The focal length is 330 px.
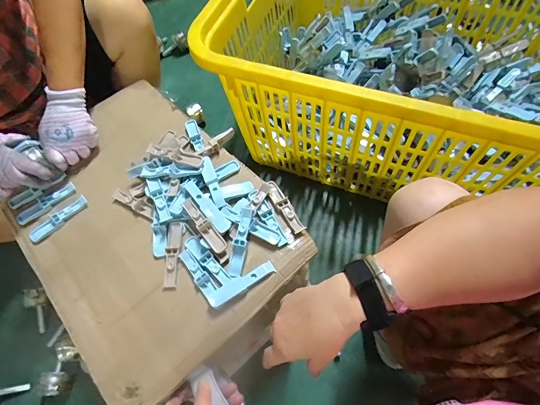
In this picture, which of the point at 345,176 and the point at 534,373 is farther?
the point at 345,176

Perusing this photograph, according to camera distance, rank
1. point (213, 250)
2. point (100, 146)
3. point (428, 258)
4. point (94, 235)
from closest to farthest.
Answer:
point (428, 258)
point (213, 250)
point (94, 235)
point (100, 146)

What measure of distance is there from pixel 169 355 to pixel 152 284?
0.103 m

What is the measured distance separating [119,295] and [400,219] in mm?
403

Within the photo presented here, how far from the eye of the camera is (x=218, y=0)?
0.643 m

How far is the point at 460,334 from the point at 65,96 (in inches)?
27.32

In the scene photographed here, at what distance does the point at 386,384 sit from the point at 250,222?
44.8cm

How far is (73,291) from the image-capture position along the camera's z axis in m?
0.486

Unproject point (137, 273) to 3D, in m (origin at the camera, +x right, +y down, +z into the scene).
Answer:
(-0.202, 0.108, 0.497)

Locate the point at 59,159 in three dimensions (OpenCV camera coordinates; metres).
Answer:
(-0.354, -0.072, 0.548)

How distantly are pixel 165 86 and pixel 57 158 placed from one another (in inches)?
27.90

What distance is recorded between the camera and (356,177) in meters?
0.809

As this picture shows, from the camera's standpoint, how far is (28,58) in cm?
65.3

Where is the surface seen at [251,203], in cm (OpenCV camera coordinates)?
(-2.9, 0.1, 50.6)

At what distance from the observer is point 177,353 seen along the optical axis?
0.436 metres

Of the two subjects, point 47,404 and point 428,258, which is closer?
point 428,258

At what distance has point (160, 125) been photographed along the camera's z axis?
62.9 centimetres

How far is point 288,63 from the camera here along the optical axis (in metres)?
0.963

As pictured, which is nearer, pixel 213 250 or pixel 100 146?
pixel 213 250

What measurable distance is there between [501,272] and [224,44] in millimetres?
644

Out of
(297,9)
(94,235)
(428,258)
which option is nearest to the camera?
(428,258)

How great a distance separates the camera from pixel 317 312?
1.020ft

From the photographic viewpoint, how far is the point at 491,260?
26.7cm
